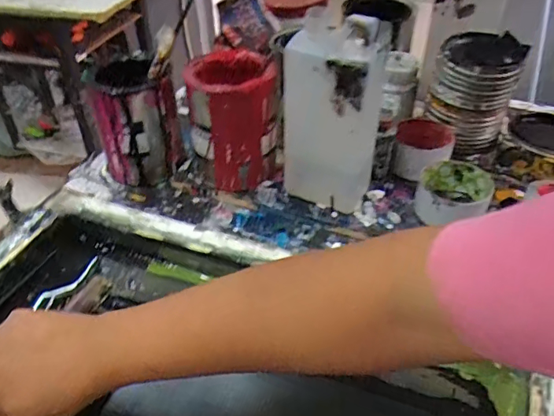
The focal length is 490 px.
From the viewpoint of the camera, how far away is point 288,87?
51.4 centimetres

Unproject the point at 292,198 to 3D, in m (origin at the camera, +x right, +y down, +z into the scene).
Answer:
(0.019, -0.012, 0.619)

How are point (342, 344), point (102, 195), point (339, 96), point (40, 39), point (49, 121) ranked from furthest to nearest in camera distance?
1. point (49, 121)
2. point (40, 39)
3. point (102, 195)
4. point (339, 96)
5. point (342, 344)

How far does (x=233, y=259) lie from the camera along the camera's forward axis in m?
0.501

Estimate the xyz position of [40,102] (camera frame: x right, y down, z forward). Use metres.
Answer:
(-0.930, -0.413, 1.926)

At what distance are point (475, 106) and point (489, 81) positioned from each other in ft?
0.123

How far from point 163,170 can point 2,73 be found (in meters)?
1.545

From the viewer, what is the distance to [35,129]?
6.237 feet

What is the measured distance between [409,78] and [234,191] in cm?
29.2

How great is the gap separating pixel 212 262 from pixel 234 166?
14.6 centimetres

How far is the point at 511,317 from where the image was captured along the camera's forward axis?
254 mm

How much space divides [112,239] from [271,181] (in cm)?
21.2

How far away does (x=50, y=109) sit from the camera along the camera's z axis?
1.947 meters

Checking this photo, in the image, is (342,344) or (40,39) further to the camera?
(40,39)

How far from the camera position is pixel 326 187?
587 millimetres

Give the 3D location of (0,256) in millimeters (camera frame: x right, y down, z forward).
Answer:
(-291, 51, 515)

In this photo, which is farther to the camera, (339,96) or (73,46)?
(73,46)

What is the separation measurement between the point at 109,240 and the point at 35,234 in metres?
0.077

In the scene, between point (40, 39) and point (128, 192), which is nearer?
point (128, 192)

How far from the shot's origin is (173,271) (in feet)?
1.754

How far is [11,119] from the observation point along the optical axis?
1.850m

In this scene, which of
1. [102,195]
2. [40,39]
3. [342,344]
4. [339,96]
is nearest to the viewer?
[342,344]

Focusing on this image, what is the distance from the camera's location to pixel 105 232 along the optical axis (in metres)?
0.565
